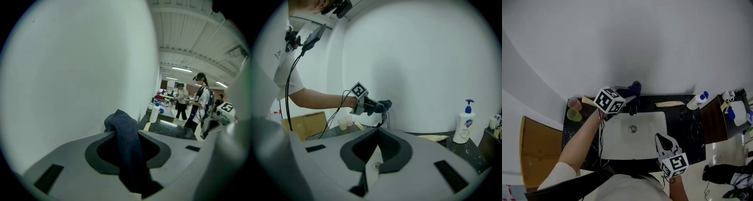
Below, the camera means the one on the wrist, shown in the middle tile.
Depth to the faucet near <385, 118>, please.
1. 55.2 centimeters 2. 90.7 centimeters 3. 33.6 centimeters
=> 3.
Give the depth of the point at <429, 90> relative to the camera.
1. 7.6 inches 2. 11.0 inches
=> 2.
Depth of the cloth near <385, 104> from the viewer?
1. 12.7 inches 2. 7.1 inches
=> 1.
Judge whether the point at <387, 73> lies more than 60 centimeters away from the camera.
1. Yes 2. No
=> 2.
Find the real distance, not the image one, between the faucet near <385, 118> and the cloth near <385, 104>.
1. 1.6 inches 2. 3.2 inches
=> 2.
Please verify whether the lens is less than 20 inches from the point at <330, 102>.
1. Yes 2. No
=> 1.
